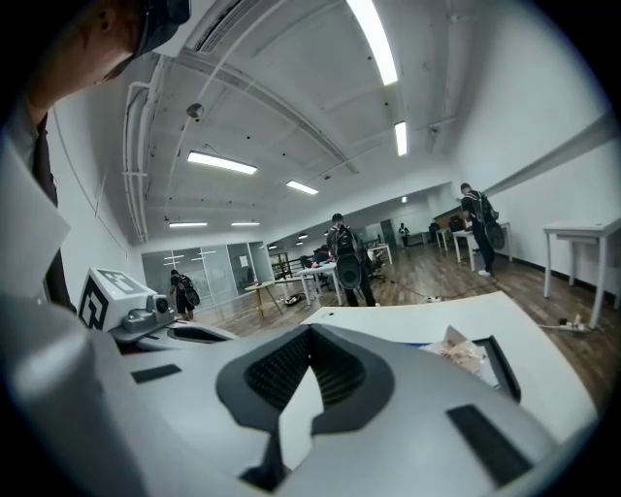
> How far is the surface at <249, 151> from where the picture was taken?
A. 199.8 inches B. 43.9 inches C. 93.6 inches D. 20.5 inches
C.
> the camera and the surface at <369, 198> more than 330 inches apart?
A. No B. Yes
A.
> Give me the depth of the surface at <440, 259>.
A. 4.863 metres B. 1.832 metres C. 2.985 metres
C.
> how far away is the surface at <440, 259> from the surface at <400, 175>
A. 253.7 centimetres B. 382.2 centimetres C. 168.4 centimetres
A.
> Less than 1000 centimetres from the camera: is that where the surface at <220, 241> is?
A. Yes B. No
A.
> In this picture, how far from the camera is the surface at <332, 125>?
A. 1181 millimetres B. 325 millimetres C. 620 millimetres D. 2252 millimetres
D.
